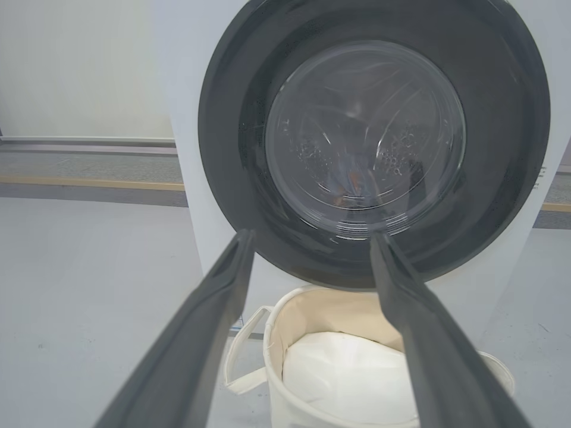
Query: the depth at point column 290, row 16?
Result: 338 mm
Query: How far away does point column 298, row 219 sit from the point where this was shot?
Result: 505 mm
Query: Estimate the camera's range to point column 292, row 339.
Result: 562 mm
